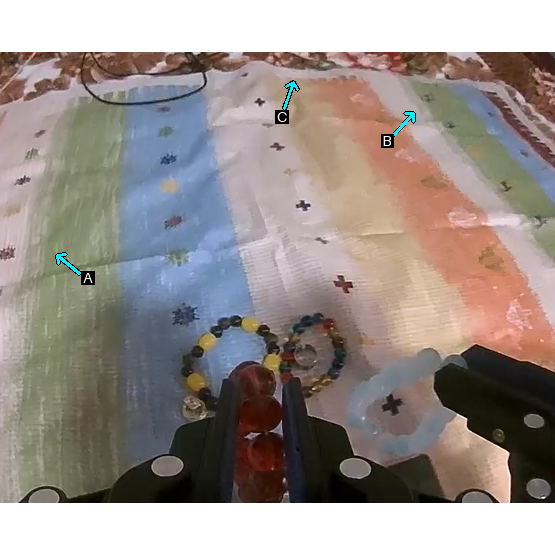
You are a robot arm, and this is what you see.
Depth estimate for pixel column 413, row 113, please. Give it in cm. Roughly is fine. 60 cm or so.
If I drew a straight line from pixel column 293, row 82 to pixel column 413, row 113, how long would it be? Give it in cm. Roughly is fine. Around 21 cm.
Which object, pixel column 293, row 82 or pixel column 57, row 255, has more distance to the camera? My answer is pixel column 293, row 82.
